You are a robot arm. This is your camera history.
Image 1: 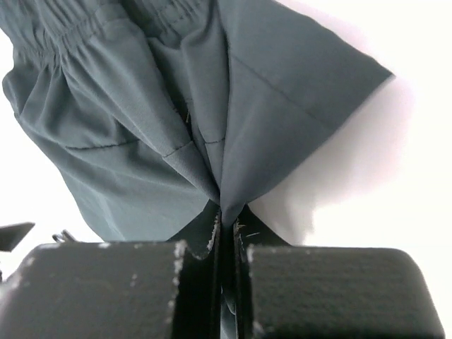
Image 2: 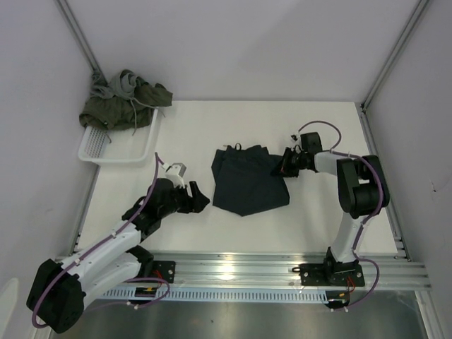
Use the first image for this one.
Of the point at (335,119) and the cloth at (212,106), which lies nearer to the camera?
The point at (335,119).
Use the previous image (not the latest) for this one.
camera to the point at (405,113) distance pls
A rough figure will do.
4 in.
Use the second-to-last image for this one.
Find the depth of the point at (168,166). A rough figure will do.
7 in.
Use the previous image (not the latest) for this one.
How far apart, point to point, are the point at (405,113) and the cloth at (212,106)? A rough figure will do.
4 in.
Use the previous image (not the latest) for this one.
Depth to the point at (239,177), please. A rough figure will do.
6 in.
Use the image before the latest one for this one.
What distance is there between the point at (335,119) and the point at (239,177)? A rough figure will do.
2 in.
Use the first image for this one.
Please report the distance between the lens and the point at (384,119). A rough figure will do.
4 in.
